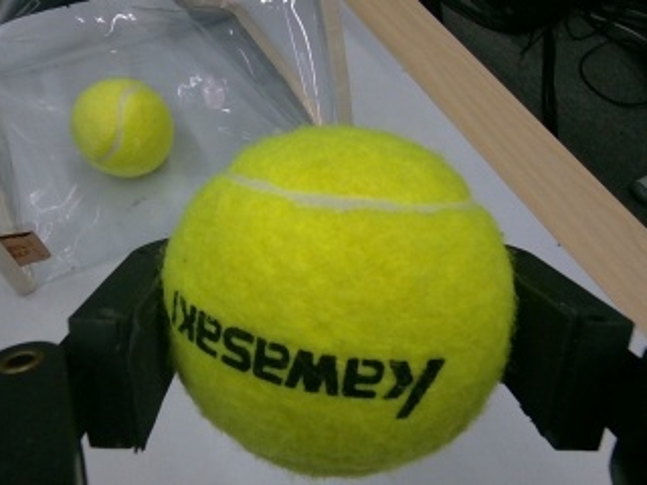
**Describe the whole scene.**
Two black gripper jaws hold a yellow-green ball with upside-down black "Kawasaki" lettering above a white surface. Another yellow-green ball sits at the upper left amid clear plastic. A strip of light wood runs along the right, with dark cables beyond it.

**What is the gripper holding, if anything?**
A yellow-green tennis ball

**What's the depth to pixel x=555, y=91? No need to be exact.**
139 centimetres

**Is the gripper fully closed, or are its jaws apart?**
The jaws are apart, closed only as far as the object between them allows.

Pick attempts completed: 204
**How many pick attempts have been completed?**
204 pick attempts have been completed.

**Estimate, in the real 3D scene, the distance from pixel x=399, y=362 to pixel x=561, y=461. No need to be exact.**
27 centimetres

